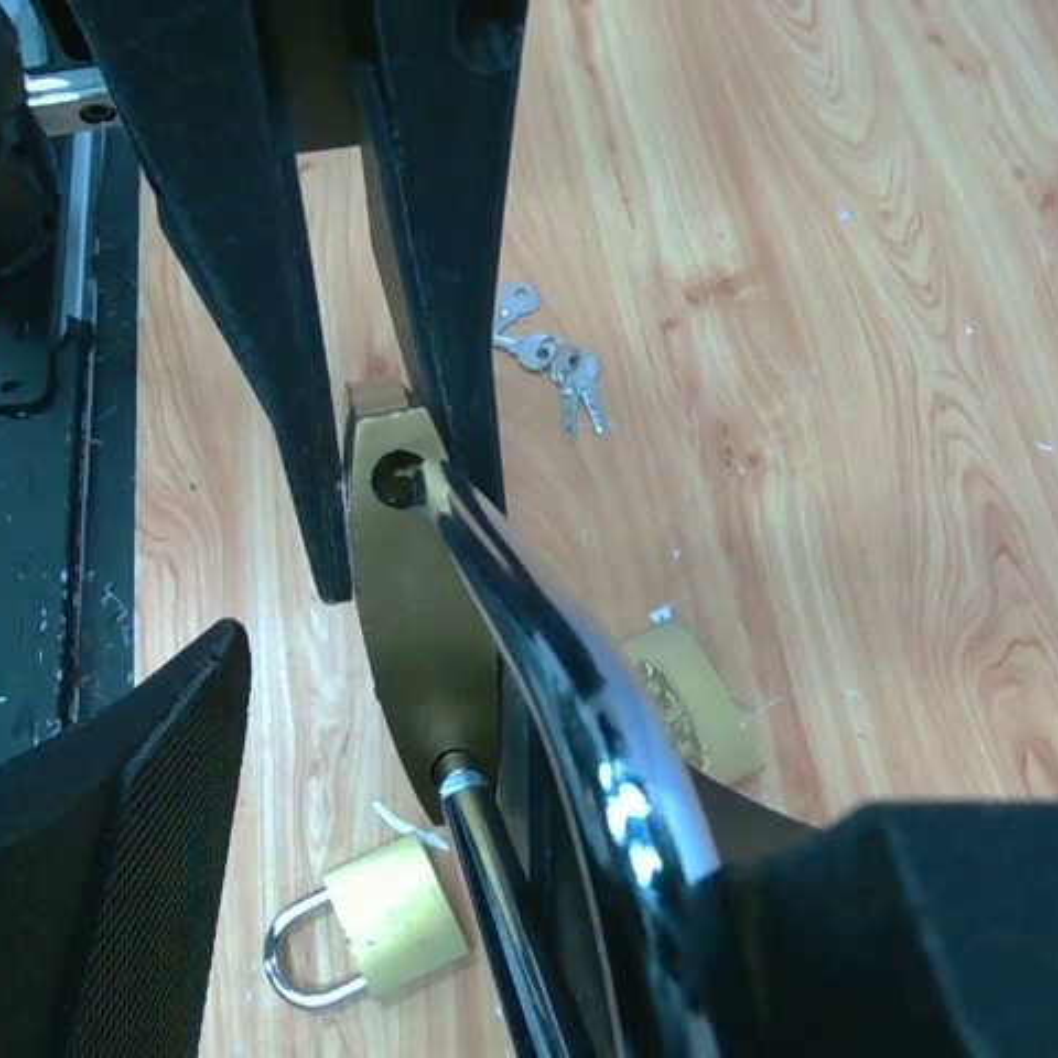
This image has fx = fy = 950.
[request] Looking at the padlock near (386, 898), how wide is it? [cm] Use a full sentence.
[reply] Width-wise, the padlock near (386, 898) comes in at 5 cm.
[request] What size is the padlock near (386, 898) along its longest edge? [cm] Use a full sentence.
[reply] The estimated length of the padlock near (386, 898) is 7 cm.
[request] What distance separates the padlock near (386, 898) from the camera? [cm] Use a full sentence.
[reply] The padlock near (386, 898) lies at roughly 35 cm from the camera.
